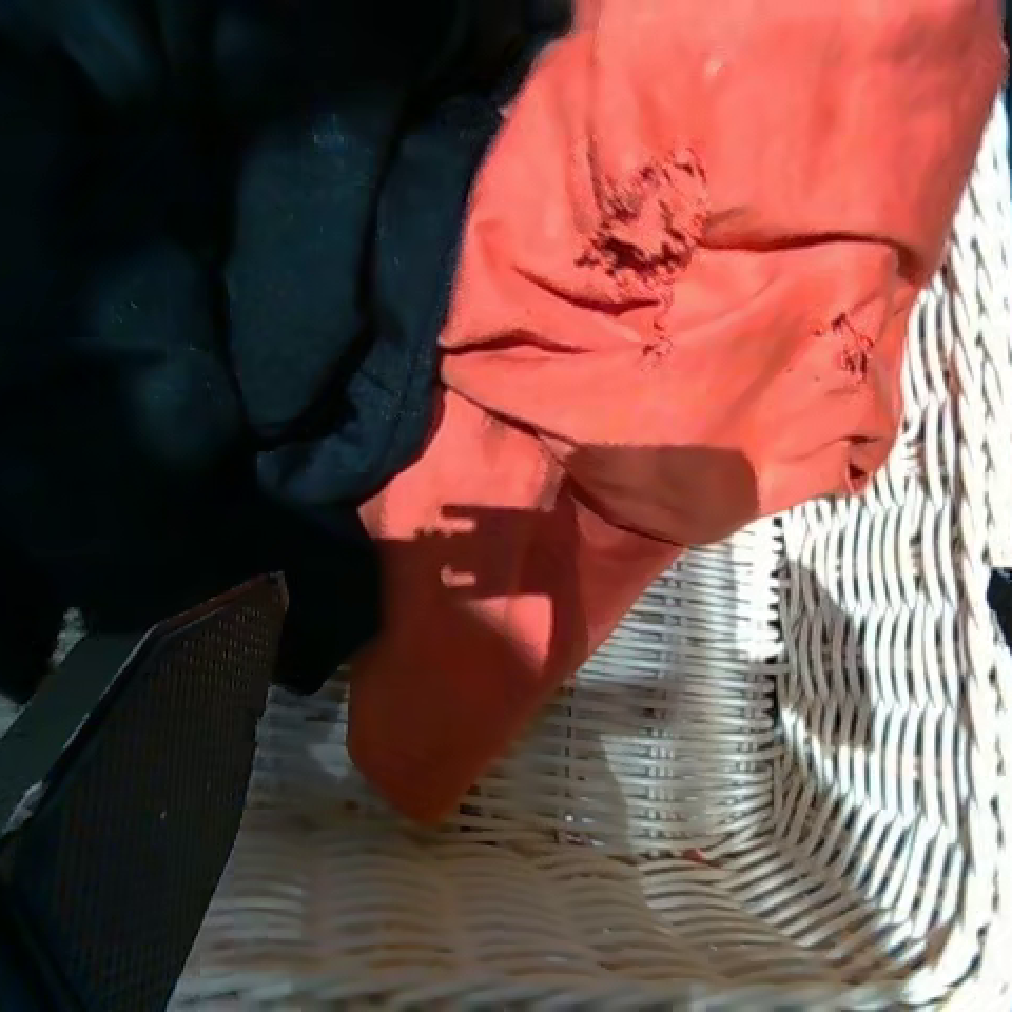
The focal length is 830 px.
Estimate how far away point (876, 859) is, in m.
0.186
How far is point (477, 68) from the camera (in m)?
0.171
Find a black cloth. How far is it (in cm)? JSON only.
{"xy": [180, 211], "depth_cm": 15.0}
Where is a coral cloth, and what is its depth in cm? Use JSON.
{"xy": [719, 188], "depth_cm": 16.0}
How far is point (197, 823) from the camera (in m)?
0.081
